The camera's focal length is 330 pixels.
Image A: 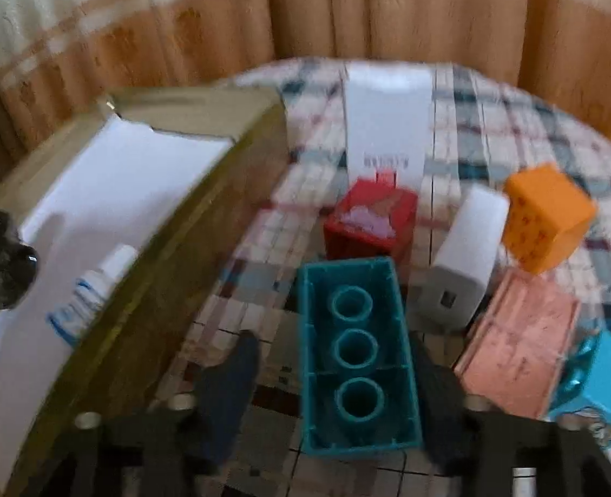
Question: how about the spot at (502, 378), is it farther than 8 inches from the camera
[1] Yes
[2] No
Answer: [2] No

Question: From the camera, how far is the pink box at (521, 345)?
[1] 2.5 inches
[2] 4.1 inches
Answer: [2] 4.1 inches

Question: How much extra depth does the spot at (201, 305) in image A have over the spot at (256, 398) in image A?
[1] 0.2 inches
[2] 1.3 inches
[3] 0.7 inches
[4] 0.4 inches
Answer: [2] 1.3 inches

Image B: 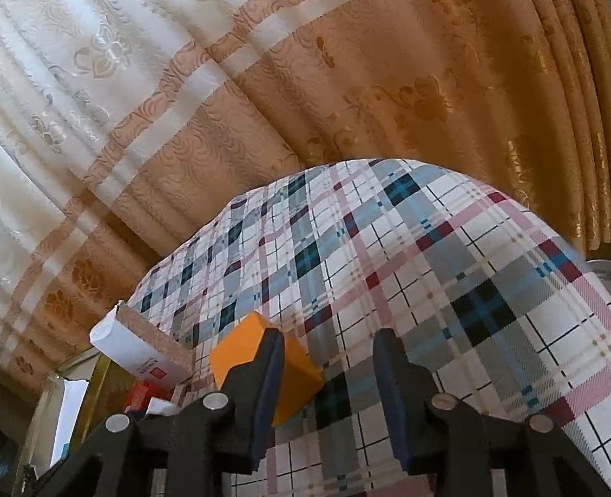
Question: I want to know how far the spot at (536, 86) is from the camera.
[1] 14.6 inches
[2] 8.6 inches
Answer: [1] 14.6 inches

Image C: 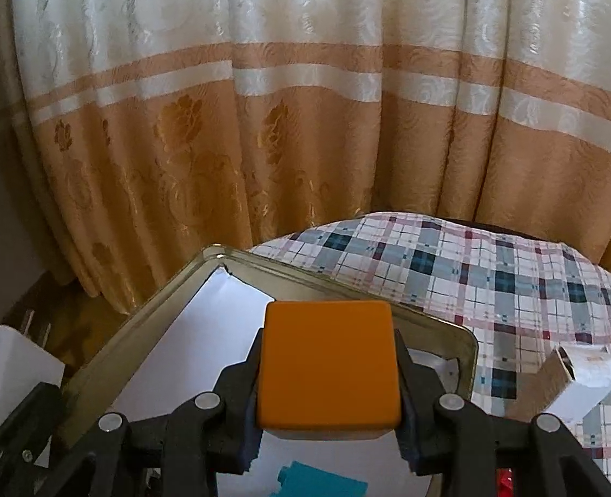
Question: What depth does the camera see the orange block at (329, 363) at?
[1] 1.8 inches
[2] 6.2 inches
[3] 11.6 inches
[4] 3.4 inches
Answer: [4] 3.4 inches

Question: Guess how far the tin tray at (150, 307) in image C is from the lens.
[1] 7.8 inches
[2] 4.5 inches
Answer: [1] 7.8 inches

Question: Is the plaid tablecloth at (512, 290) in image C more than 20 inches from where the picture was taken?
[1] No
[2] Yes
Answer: [1] No

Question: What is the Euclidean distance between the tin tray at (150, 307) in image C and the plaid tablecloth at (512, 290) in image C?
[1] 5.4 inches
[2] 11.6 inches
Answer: [2] 11.6 inches

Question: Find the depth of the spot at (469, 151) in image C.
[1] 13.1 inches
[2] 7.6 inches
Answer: [1] 13.1 inches

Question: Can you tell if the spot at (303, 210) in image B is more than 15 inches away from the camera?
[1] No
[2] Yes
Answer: [1] No

